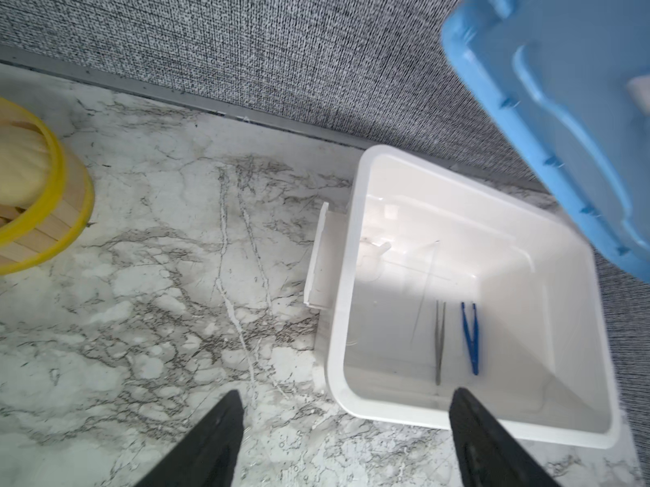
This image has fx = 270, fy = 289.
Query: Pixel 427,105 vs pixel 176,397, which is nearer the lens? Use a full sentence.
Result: Between pixel 427,105 and pixel 176,397, the lens is nearest to pixel 176,397.
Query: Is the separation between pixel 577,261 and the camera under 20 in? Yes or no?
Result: Yes
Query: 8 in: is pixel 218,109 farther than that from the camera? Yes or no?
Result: Yes
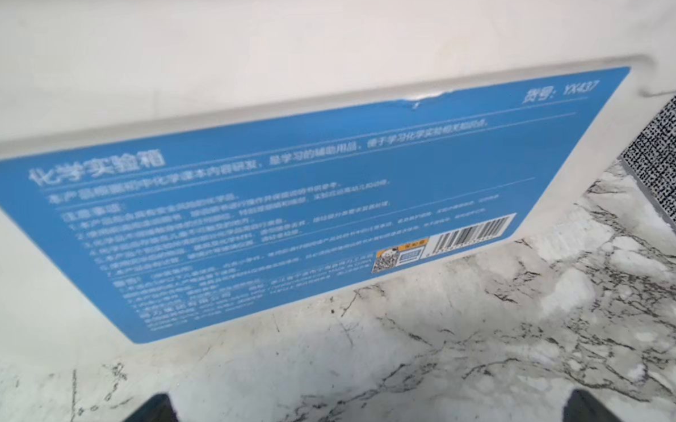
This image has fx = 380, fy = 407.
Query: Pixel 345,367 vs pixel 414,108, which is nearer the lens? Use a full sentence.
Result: Between pixel 345,367 and pixel 414,108, the lens is nearest to pixel 414,108.
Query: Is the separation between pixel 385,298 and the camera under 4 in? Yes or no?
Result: No
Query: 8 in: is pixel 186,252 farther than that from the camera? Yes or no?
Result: No
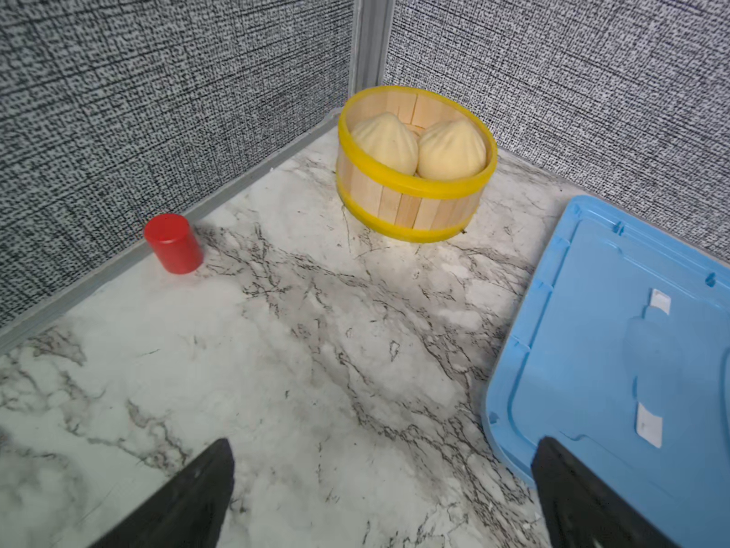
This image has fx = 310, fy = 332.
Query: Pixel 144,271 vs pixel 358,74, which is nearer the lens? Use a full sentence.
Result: Between pixel 144,271 and pixel 358,74, the lens is nearest to pixel 144,271.
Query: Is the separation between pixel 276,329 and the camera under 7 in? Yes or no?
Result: No
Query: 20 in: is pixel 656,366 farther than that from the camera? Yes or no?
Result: No
